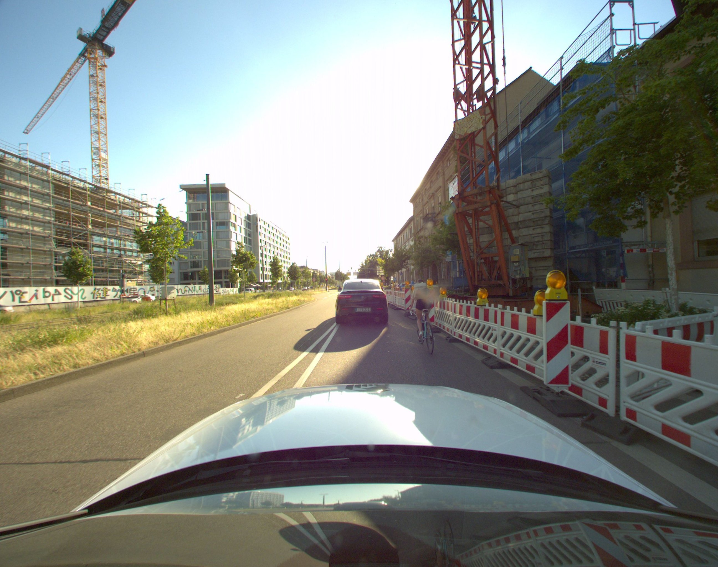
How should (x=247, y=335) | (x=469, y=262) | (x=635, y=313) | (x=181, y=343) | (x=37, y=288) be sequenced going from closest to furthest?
(x=635, y=313) < (x=181, y=343) < (x=247, y=335) < (x=469, y=262) < (x=37, y=288)

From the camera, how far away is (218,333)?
27.8ft

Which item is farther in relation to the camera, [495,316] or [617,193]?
[617,193]

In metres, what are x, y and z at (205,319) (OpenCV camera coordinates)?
(-6.18, 1.46, 10.50)

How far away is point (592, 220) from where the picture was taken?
6.20 meters

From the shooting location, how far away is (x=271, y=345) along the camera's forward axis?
6.73 meters

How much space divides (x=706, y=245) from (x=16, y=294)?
182 ft

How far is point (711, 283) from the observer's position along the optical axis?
7.52 m

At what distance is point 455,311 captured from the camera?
695 cm

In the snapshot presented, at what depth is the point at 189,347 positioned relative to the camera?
673 centimetres

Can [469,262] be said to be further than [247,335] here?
Yes

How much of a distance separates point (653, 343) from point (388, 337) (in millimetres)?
5643

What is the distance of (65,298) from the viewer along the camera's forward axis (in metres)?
35.6

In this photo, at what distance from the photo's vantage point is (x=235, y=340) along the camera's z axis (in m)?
7.52

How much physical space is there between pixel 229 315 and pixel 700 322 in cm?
1376

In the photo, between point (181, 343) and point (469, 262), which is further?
point (469, 262)

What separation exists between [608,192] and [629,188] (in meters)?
0.33

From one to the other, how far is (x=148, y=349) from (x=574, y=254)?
15873mm

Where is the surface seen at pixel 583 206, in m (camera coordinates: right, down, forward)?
(5.02, -1.71, 6.13)

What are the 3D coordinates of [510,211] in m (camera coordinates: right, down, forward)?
(5.54, -2.63, 10.16)

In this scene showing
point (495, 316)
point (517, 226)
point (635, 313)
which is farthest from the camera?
point (517, 226)

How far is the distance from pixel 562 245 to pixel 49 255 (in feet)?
204

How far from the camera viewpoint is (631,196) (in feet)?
19.8
